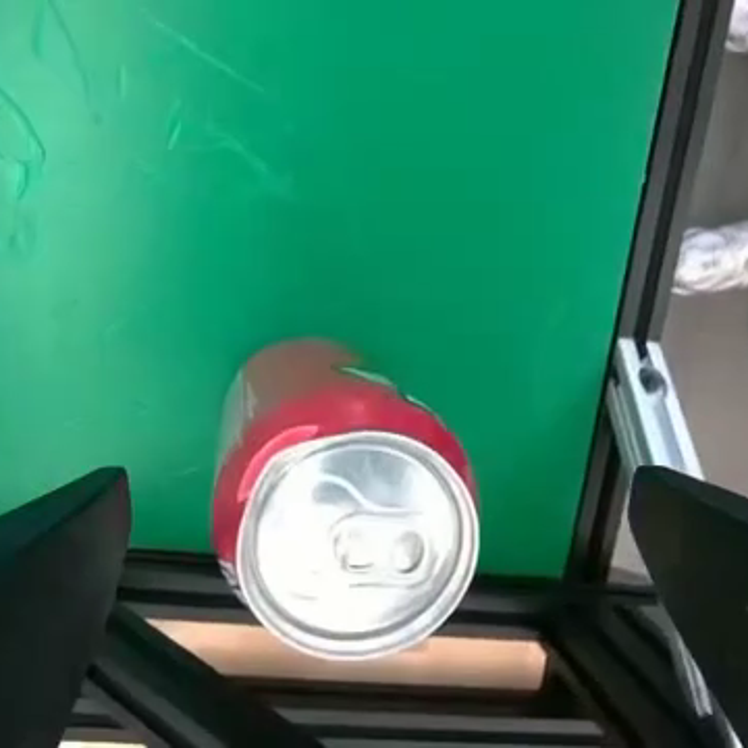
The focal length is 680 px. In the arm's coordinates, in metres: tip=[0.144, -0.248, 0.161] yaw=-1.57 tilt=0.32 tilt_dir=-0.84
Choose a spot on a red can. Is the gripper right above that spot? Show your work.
Red can: at (345, 510)
Going straight down, the gripper lands at: (343, 463)
Error right in the image ≈ 0.000 m
Error up in the image ≈ -0.009 m
Image right, in the arm's axes = (cos(yaw), sin(yaw)) = (cos(-1.57), sin(-1.57)) = (0.001, -1.000)
Image up, in the arm's axes = (-sin(yaw), cos(yaw)) = (1.000, 0.001)
Move = error right × image right + error up × image up = 0.000 × (0.001, -1.000) + (-0.009) × (1.000, 0.001) = (-0.009, 0.000) m
New position = tip + move = (0.144, -0.248) + (-0.009, 0.000) = (0.135, -0.248) m
Length of the move = √((-0.009)² + 0.000²) = 0.009 m
Lined up (within 0.02 m)? 0.009 < 0.02, so yes
